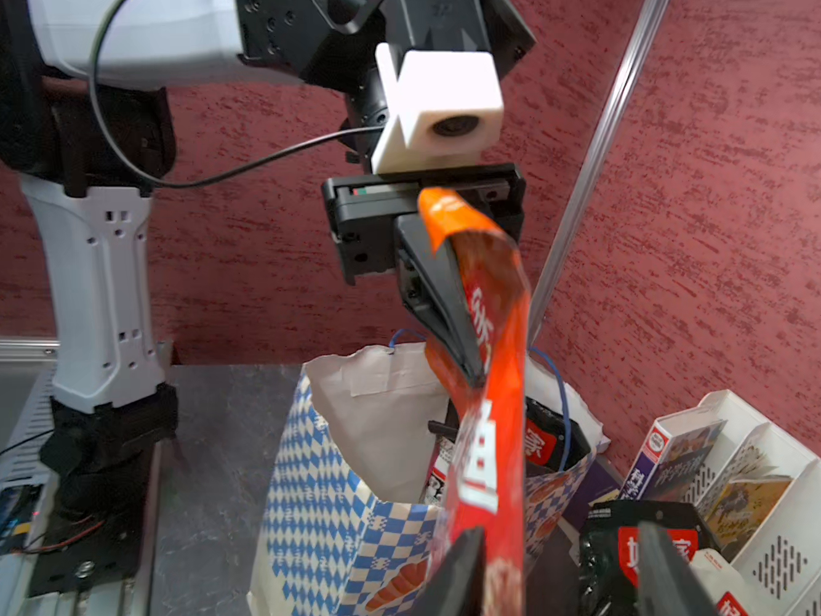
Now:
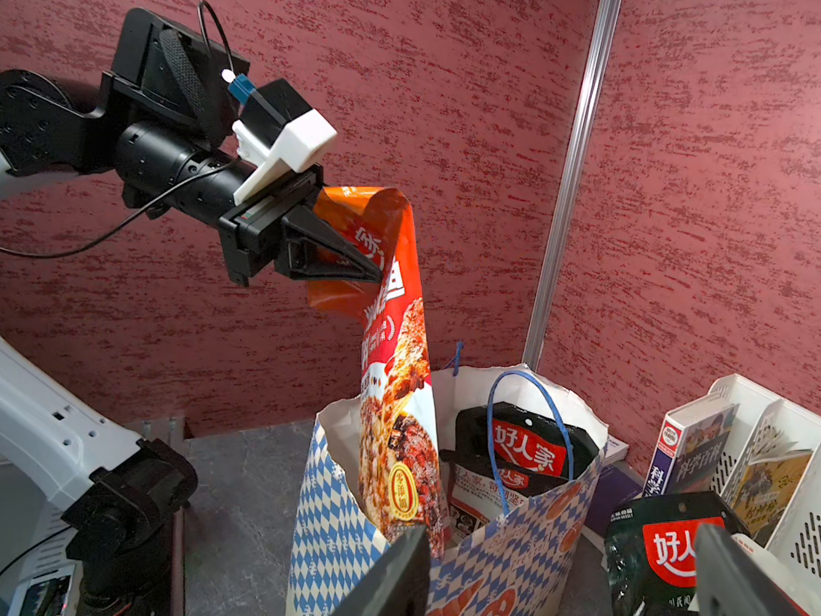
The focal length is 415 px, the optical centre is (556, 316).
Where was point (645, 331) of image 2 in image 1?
[645, 331]
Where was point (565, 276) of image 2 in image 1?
[572, 263]
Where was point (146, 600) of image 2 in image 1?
[118, 520]
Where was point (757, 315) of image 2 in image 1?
[758, 336]
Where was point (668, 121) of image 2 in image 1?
[701, 124]
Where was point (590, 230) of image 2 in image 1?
[604, 221]
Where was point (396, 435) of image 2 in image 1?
moved
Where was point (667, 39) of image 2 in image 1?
[713, 39]
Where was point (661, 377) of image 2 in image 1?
[653, 380]
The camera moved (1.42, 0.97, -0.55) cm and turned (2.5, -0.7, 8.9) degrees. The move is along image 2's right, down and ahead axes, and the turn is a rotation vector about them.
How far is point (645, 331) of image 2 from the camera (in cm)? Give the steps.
In image 1: (645, 331)
Lens distortion: small
Without the rotation = (645, 331) rotated by (-2.5, 0.7, -8.9) degrees = (653, 335)
Shift in x = 653 − 645 = 8 px, too small to triangulate
Estimated depth ≈ 88.1 cm
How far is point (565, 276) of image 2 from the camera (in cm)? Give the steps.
In image 1: (572, 263)
Lens distortion: small
Without the rotation = (572, 263) rotated by (-2.5, 0.7, -8.9) degrees = (570, 279)
Shift in x = 570 − 565 = 5 px, too small to triangulate
Estimated depth ≈ 106.1 cm
